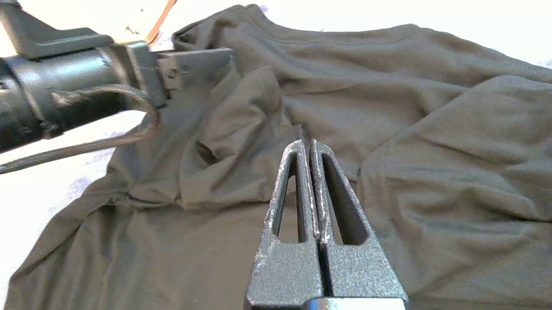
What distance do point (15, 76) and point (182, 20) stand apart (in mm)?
278

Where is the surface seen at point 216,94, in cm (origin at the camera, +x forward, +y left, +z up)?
(30.6, 6.1, 6.2)

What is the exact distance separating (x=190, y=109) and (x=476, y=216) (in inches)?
10.73

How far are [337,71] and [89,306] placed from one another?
1.037ft

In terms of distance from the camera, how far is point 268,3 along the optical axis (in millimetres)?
371

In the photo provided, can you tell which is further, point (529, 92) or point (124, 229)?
point (124, 229)

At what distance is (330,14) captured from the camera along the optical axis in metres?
0.329

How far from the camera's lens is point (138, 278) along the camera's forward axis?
268mm

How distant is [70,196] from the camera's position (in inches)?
13.47

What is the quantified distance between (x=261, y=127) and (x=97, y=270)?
206 mm

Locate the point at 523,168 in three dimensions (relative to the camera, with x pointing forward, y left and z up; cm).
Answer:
(19.7, -16.9, -0.9)

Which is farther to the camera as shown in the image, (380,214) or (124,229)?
(124,229)

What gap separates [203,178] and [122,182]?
0.098m

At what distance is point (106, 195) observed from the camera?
0.300 meters

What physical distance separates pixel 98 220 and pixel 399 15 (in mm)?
368

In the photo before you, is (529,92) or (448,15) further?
(448,15)

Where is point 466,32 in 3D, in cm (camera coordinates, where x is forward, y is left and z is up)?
(26.5, -17.4, 11.3)

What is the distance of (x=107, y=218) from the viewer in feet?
0.988

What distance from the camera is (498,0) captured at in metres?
0.265

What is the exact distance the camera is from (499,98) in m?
0.218

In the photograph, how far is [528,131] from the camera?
204mm
